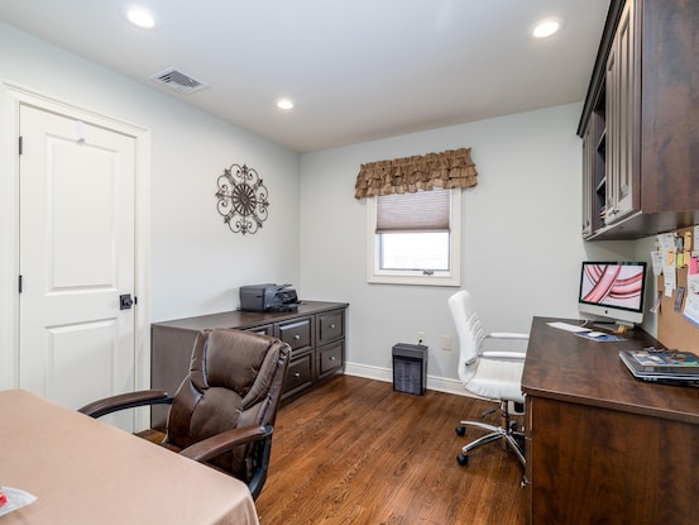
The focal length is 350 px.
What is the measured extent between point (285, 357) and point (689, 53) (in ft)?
5.59

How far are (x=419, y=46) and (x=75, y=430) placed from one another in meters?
2.48

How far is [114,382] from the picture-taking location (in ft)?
8.02

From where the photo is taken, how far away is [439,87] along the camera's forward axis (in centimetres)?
267

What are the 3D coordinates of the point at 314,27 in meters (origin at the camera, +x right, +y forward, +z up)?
(-0.20, 1.97, 1.31)

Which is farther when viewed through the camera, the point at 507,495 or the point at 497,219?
the point at 497,219

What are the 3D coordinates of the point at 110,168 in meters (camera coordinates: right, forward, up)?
(-1.65, 2.41, 0.65)

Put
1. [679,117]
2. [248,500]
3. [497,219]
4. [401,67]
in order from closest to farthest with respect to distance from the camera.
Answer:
[248,500], [679,117], [401,67], [497,219]

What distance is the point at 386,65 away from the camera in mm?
2354

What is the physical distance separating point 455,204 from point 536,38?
1.54 metres

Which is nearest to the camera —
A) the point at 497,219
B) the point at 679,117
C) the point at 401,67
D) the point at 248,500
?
the point at 248,500

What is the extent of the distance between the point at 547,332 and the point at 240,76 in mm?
2793

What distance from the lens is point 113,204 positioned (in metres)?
2.42

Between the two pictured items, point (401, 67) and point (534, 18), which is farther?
point (401, 67)

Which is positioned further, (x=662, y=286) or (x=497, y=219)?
(x=497, y=219)

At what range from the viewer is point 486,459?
2297 mm

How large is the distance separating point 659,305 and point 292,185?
3.46 meters

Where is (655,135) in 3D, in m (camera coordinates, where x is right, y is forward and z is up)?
(0.98, 1.15, 0.41)

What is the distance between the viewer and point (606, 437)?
1.24m

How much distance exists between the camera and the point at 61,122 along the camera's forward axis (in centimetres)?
216

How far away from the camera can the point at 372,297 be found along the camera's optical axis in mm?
3858

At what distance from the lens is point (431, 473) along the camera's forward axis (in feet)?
7.05

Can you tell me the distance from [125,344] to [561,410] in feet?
8.78
